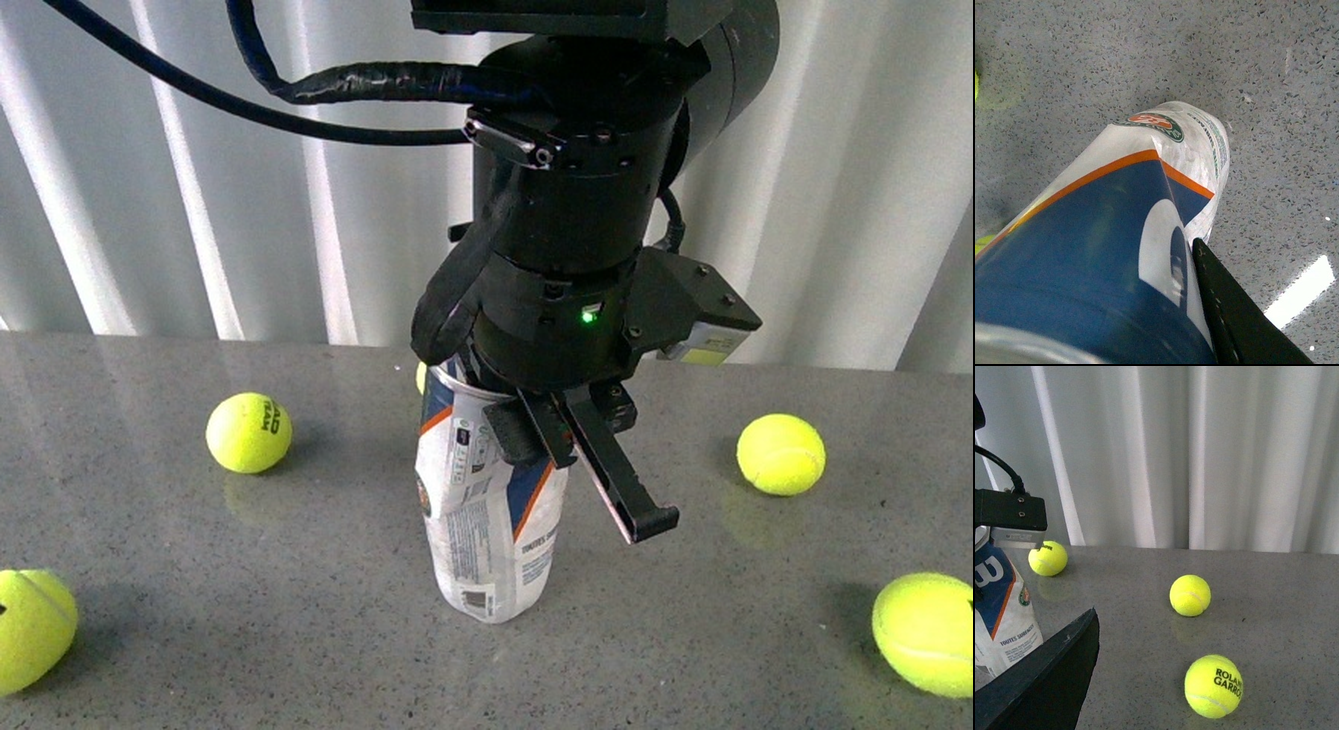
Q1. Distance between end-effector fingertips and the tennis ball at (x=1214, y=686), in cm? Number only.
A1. 26.2

